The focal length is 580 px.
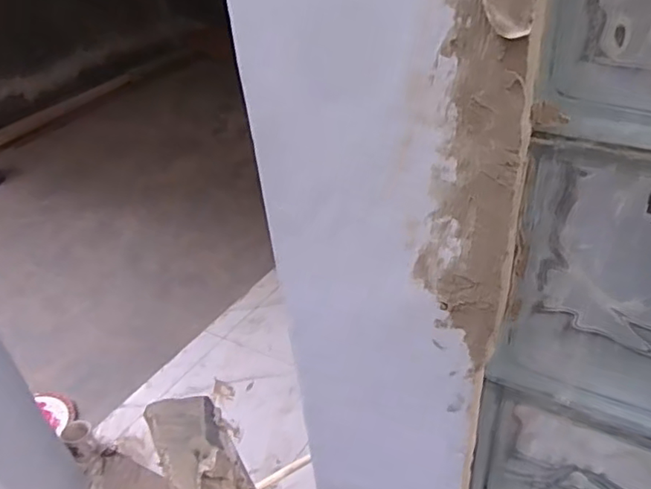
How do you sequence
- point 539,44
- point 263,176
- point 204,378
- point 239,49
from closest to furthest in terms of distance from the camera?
point 539,44, point 239,49, point 263,176, point 204,378

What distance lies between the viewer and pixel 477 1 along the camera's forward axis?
262mm

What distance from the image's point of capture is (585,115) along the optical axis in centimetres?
28.1

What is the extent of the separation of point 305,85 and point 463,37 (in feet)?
0.341

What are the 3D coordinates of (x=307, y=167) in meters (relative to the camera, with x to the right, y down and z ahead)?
(-0.009, -0.048, 0.373)

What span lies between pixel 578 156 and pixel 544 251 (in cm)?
6.2

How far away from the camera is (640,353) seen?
333 millimetres

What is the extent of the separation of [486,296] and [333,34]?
171mm

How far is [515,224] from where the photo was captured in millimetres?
330

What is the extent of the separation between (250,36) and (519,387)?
0.288 m

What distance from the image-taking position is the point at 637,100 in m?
0.264

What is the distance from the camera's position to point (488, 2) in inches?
10.17

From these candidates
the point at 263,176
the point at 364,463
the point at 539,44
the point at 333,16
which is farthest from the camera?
the point at 364,463

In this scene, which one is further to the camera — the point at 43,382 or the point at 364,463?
the point at 43,382

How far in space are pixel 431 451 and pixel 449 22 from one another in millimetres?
325

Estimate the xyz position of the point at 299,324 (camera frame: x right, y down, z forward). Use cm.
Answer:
(-1.9, 6.5, 46.3)

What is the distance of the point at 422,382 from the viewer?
1.367 ft

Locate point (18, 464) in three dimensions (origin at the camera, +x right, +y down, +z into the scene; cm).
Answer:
(-81.1, 59.4, 158.2)

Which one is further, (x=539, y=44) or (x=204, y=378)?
(x=204, y=378)

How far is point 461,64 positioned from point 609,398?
235 mm

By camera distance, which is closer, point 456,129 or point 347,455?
point 456,129

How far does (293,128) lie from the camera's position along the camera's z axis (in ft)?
1.198

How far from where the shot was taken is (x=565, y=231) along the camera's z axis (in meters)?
0.316
